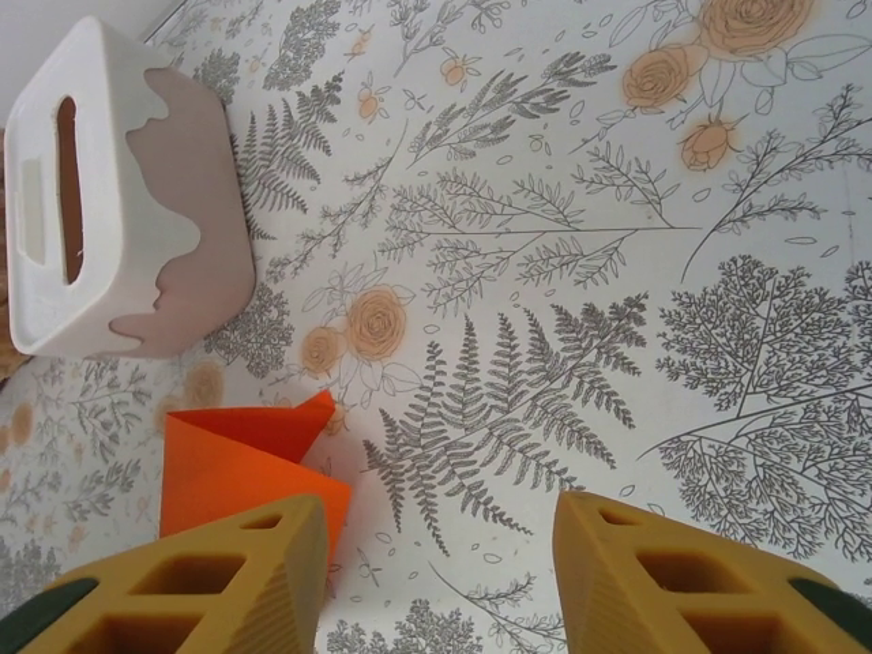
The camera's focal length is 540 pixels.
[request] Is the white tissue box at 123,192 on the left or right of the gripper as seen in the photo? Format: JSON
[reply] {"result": "left"}
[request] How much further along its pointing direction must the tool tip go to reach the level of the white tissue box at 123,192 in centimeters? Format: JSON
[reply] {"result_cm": 20.8}
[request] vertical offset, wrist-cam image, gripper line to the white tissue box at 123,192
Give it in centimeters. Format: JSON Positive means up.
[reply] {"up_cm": 1.2}
